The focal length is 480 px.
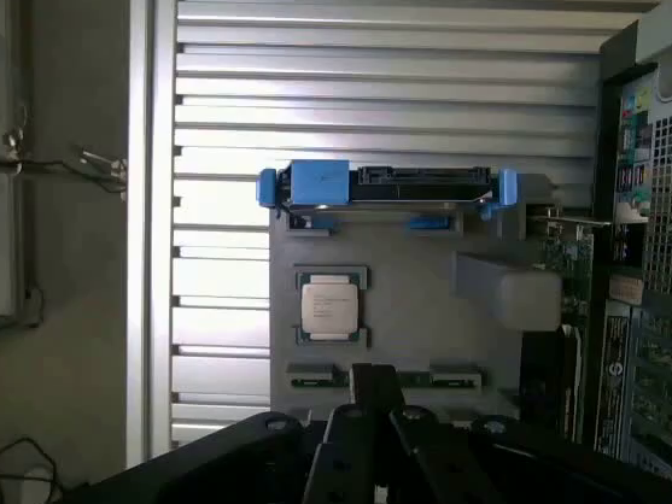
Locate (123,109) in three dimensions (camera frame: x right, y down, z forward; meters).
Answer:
(-0.525, -0.354, 1.159)

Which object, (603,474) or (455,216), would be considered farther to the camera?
(455,216)

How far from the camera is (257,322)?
0.379 metres

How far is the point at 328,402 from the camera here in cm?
36.8

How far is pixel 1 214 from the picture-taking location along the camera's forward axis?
1.096 metres

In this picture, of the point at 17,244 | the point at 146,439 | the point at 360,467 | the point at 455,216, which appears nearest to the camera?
the point at 360,467

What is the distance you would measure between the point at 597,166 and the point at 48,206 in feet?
4.147

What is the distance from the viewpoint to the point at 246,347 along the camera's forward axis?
0.381m

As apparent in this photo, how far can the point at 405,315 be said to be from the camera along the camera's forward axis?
14.54 inches

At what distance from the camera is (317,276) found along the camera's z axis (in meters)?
0.358

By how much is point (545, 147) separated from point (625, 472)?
327mm

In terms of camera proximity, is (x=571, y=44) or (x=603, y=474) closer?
(x=603, y=474)

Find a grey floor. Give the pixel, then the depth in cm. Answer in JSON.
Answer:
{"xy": [69, 399], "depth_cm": 123.5}

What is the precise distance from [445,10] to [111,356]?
46.42 inches

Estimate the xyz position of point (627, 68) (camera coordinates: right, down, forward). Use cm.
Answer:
(19.6, -12.4, 31.6)

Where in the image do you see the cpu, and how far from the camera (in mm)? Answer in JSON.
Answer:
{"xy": [329, 306], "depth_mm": 356}

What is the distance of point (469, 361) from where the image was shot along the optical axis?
370 millimetres

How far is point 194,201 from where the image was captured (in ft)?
1.232

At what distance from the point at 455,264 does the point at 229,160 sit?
0.193 metres
